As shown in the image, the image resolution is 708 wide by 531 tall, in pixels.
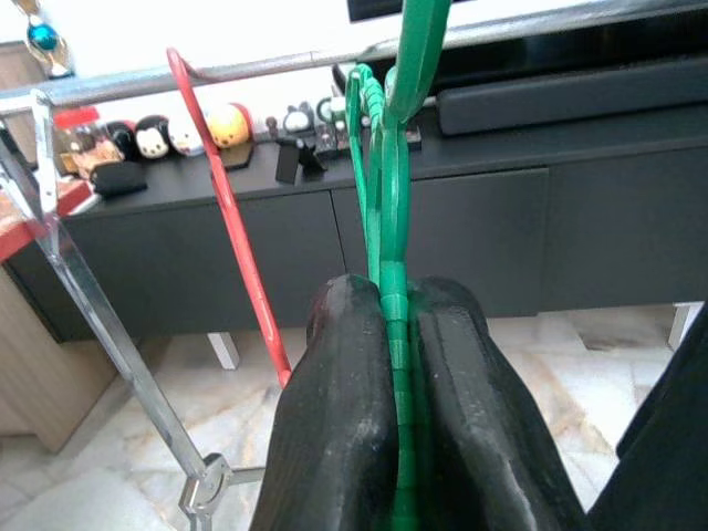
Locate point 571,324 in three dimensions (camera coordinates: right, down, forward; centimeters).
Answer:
(55.2, 15.2, 116.1)

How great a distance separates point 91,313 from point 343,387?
51.8cm

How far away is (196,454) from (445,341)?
2.226ft

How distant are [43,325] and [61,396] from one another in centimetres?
18.3

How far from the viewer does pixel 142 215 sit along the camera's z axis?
2.825ft

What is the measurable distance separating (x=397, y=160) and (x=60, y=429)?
1.30 m

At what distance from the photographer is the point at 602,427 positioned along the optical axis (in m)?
0.91

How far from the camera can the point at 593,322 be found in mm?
1157

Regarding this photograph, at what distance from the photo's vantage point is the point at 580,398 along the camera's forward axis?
0.97 m

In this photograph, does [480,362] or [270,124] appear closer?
[480,362]

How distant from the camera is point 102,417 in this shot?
1.17 metres

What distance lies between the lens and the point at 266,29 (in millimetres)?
1031

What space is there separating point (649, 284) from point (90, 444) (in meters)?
1.31

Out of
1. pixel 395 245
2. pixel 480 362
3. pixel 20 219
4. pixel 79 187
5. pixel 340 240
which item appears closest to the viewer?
pixel 480 362

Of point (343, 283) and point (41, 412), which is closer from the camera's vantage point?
point (343, 283)

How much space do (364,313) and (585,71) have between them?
37.60 inches

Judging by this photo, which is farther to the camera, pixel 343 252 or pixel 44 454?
pixel 44 454

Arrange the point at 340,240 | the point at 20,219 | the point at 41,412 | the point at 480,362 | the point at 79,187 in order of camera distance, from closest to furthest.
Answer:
the point at 480,362 → the point at 20,219 → the point at 79,187 → the point at 340,240 → the point at 41,412

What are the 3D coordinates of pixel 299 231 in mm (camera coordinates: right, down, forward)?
(-114, -66, 866)

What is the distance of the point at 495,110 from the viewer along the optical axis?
0.85 meters

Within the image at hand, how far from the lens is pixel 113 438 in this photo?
3.608 feet

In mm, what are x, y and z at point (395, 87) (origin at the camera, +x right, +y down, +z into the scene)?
(7, -32, 80)

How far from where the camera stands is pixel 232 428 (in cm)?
107.0
